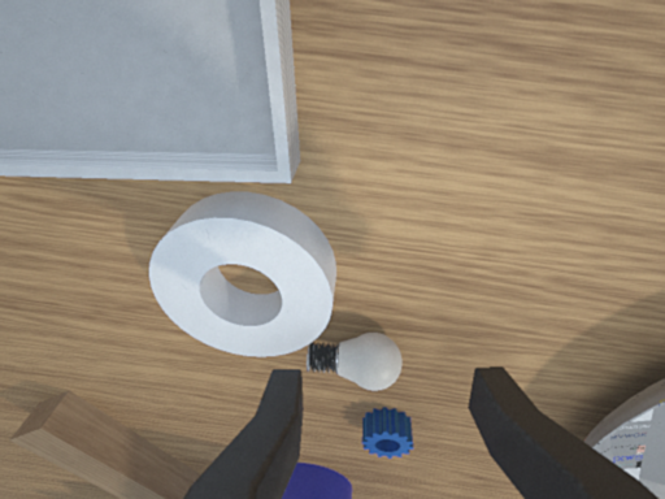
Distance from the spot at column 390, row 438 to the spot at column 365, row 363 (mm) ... 71
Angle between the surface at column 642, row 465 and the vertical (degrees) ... 90
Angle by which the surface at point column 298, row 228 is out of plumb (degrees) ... 0
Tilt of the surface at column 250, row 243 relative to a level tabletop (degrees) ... 0
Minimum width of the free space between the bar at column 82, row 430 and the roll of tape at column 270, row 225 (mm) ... 132
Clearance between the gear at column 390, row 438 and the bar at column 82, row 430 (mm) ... 149
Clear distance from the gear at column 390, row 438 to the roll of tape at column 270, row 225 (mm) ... 78
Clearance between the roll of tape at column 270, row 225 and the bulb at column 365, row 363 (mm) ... 6
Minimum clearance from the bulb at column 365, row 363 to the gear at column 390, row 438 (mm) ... 43
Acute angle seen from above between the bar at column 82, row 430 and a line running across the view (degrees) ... 58
